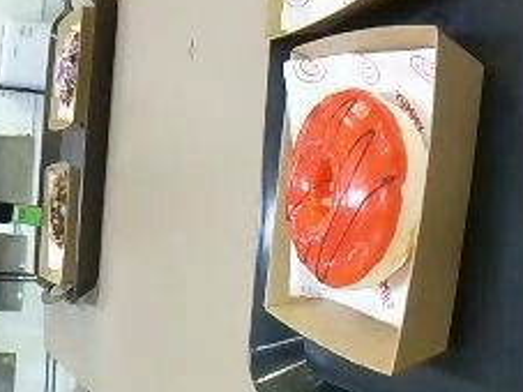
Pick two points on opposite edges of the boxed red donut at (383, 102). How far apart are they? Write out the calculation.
True size ≈ 15.3 cm
Edges: (359, 363), (387, 27)
Size in pixels = √((387 − 359)² + (363 − 27)²) = 337 px
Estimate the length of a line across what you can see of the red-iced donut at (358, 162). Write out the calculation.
True size ≈ 8.9 cm
Edges: (347, 285), (363, 92)
Size in pixels = √((363 − 347)² + (285 − 92)²) = 194 px
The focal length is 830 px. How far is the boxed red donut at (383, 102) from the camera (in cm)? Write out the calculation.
Depth = focal length × true size ÷ size in pixels = 830 × 15.3 ÷ 337 = 37.7 cm
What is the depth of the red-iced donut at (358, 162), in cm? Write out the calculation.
Depth = focal length × true size ÷ size in pixels = 830 × 8.9 ÷ 194 = 38.1 cm
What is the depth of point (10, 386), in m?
4.640
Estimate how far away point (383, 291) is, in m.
0.358
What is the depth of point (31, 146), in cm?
460.5
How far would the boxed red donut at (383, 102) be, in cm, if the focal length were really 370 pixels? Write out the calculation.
Depth = focal length × true size ÷ size in pixels = 370 × 15.3 ÷ 337 = 16.8 cm
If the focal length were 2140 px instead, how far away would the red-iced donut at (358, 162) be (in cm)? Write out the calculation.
Depth = focal length × true size ÷ size in pixels = 2140 × 8.9 ÷ 194 = 98.2 cm
